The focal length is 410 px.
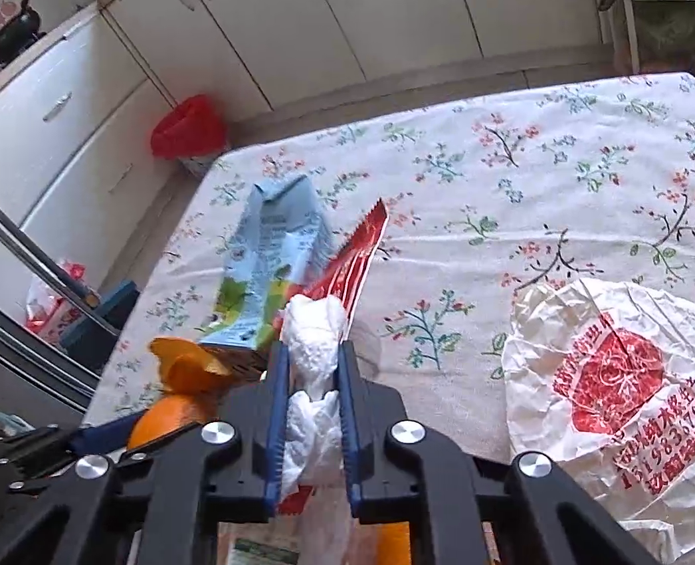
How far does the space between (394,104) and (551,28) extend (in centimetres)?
53.9

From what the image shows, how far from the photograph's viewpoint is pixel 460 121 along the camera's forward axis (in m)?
0.303

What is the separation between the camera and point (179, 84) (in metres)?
1.274

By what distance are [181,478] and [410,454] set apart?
1.72 inches

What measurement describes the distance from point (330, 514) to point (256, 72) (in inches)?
53.24

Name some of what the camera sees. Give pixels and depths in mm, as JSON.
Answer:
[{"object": "table", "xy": [611, 183], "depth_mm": 211}]

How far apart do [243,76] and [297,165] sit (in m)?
1.086

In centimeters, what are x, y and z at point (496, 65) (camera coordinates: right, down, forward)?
(43.9, -60.8, 99.8)

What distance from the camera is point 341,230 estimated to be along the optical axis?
0.937 ft

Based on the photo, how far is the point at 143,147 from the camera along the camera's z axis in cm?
124.5

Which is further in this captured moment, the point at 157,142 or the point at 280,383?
the point at 157,142

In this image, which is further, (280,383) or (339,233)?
(339,233)

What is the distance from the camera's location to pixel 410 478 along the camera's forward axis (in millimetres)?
73

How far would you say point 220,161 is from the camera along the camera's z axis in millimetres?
419

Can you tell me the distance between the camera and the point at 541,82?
37.25 inches

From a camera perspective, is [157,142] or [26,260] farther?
[157,142]

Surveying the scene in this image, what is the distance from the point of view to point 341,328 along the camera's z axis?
0.431 ft

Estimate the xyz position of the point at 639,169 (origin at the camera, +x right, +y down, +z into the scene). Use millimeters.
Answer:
(188, -67, 204)
